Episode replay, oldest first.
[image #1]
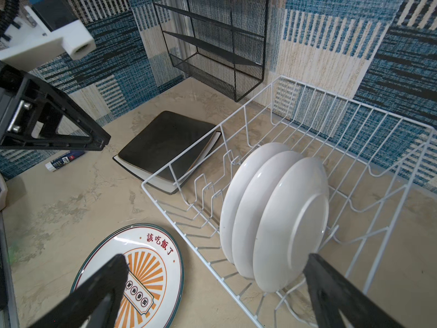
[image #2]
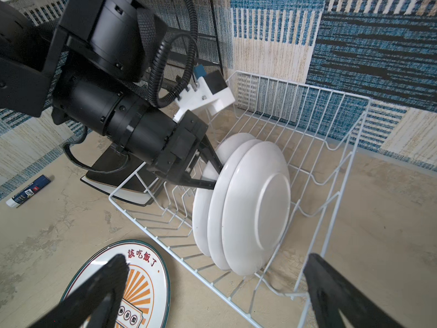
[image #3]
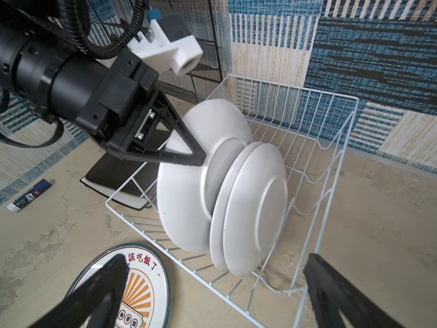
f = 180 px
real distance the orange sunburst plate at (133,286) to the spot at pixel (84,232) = 0.18 m
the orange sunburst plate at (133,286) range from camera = 0.34 m
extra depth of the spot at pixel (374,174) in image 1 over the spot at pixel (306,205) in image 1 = 0.19 m
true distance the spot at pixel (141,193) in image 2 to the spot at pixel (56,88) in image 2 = 0.27 m
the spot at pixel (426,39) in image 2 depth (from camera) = 0.31 m
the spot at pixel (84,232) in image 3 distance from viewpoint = 0.42 m
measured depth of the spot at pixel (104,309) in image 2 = 0.08 m
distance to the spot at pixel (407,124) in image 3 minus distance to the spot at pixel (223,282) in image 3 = 0.06 m
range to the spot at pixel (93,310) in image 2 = 0.07 m
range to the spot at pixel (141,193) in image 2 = 0.41 m
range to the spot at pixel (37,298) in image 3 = 0.36 m
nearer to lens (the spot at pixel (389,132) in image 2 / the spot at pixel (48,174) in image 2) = the spot at pixel (389,132) in image 2
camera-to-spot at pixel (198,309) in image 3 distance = 0.31 m
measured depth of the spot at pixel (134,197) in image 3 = 0.41 m
